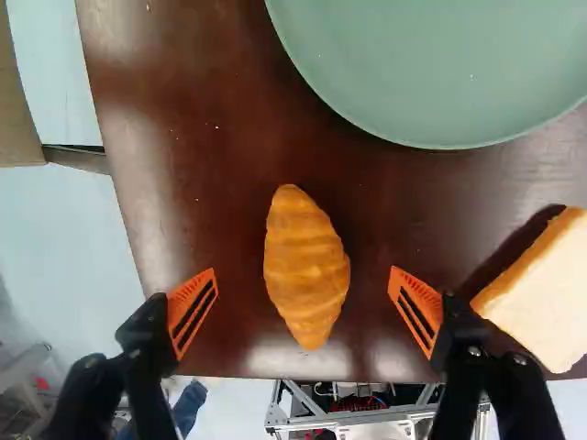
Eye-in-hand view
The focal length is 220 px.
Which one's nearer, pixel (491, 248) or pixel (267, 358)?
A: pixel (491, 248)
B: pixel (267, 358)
A
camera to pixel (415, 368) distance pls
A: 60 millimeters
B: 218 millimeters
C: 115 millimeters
B
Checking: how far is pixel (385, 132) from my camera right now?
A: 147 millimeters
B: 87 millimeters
A
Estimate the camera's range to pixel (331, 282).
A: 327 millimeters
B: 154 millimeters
B
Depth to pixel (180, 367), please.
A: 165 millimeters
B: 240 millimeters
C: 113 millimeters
B
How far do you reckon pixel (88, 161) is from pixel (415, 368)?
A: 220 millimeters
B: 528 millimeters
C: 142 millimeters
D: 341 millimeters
B
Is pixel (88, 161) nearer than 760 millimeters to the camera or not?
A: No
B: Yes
B
